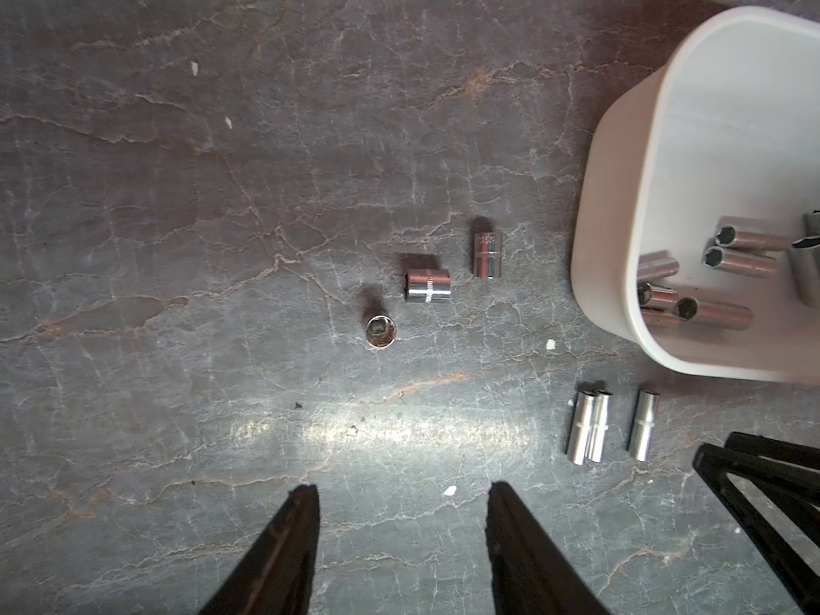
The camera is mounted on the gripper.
Query: What's the remaining forward stroke to the slim socket @ x=745, y=263? Use a full sentence.
Result: The fingertips would come level with the slim socket @ x=745, y=263 after a forward move of 16.4 cm.
Query: State the lateral offset of the slim socket @ x=745, y=263 with respect to the gripper tips. Use a full sentence.
Result: With respect to the gripper tips, the lateral displacement of the slim socket @ x=745, y=263 is 23.9 cm right.
Query: Robot, how far up or down in your own frame do you need to shift to line up with the slim socket @ x=745, y=263? Use a full sentence.
Result: The gripper's vertical error to the slim socket @ x=745, y=263, expressed in its own frame, is 0.4 cm up.
